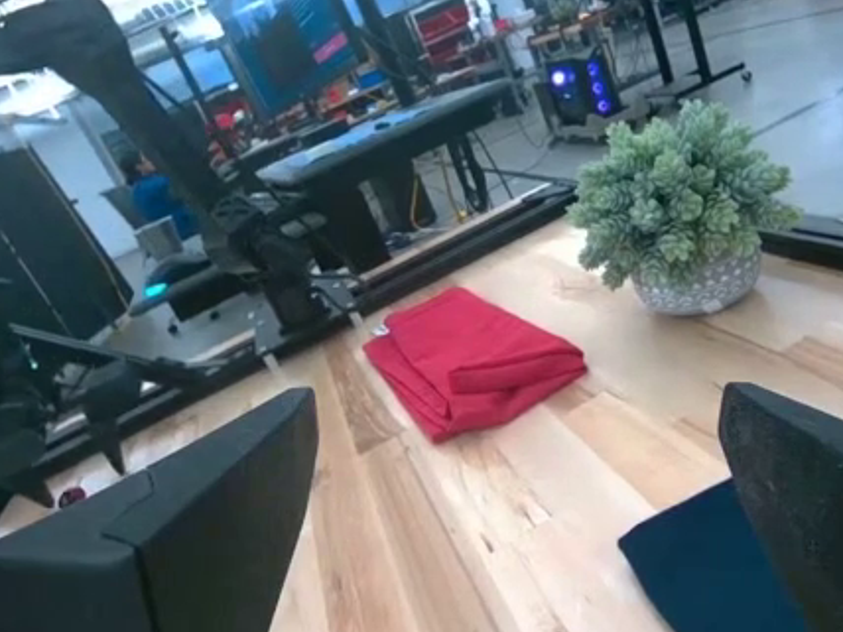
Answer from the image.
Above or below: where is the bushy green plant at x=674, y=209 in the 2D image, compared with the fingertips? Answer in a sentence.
In the 2D image, the bushy green plant at x=674, y=209 is above the fingertips.

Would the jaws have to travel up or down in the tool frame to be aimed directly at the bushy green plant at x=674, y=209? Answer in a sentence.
In the gripper frame, the vertical direction toward the bushy green plant at x=674, y=209 is down.

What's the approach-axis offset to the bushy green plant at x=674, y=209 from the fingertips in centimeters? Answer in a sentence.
The forward offset of the bushy green plant at x=674, y=209 from the gripper's fingertips along the gripper's pointing direction is 30.0 cm.

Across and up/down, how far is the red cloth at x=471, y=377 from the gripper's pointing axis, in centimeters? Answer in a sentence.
Aligning the claw with the red cloth at x=471, y=377 in the gripper frame takes 0.2 cm to the left and 16.0 cm down.

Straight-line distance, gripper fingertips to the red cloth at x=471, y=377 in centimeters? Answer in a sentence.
From the end effector fingertips to the red cloth at x=471, y=377 it is 35.5 cm.

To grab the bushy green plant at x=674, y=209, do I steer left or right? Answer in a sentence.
With respect to the fingers, the bushy green plant at x=674, y=209 is located on the right.

